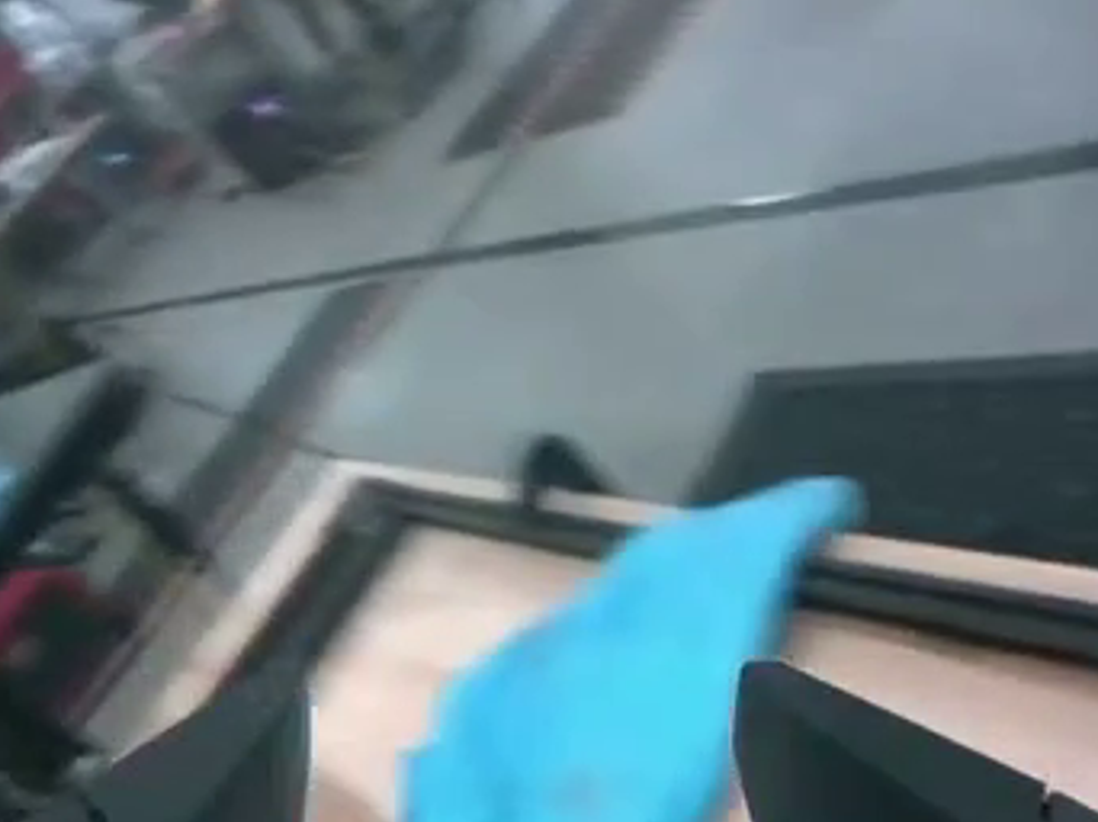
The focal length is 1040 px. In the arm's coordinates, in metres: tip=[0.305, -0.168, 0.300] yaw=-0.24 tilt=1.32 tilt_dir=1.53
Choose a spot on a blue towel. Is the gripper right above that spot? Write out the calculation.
Blue towel: at (598, 736)
Where the gripper would land: below the picture
Offset right in the picture: about -0.139 m
Offset up in the picture: about 0.268 m
Picture right, in the arm's axes = (cos(yaw), sin(yaw)) = (cos(-0.24), sin(-0.24)) = (0.971, -0.238)
Picture up, in the arm's axes = (-sin(yaw), cos(yaw)) = (0.238, 0.971)
Move = offset right * picture right + offset up * picture up = -0.139 * (0.971, -0.238) + 0.268 * (0.238, 0.971) = (-0.071, 0.293) m
Target = tip + move = (0.305, -0.168) + (-0.071, 0.293) = (0.234, 0.125) m
Length of the move = sqrt((-0.071)^2 + 0.293^2) = 0.301 m
Lined up (within 0.02 m)? 0.301 >= 0.02, so no
